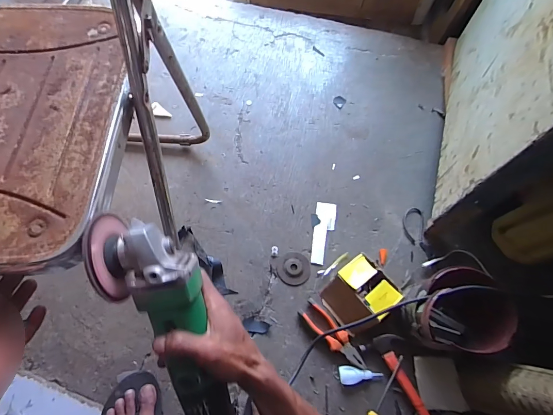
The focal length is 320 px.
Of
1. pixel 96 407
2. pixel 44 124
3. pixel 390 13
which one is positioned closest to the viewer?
pixel 44 124

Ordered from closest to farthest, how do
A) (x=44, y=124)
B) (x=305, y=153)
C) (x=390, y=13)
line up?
(x=44, y=124), (x=305, y=153), (x=390, y=13)

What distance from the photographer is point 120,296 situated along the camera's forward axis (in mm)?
316

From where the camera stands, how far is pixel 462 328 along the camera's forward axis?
680 mm

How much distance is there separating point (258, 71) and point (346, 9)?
506mm

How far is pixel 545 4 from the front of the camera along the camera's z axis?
21.84 inches

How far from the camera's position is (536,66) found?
1.693 feet

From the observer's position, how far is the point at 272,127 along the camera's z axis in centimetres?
87.1

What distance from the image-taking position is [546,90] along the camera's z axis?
478 mm

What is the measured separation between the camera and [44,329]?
633 mm

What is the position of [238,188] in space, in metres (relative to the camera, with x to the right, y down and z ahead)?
(-0.099, -0.049, 0.788)

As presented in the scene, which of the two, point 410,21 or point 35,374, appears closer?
point 35,374

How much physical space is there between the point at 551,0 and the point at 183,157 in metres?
0.748

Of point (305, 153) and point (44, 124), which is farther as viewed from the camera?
point (305, 153)

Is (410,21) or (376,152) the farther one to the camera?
(410,21)

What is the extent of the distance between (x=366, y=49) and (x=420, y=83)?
0.192 meters

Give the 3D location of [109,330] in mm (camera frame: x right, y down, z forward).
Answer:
(-362, 267, 649)

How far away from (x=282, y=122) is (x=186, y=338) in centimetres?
68.6

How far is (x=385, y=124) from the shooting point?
88.5cm

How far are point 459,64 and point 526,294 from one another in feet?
2.077

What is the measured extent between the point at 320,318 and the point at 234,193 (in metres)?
0.348

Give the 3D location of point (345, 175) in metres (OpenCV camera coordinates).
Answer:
(0.172, -0.081, 0.831)

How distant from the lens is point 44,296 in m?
0.660
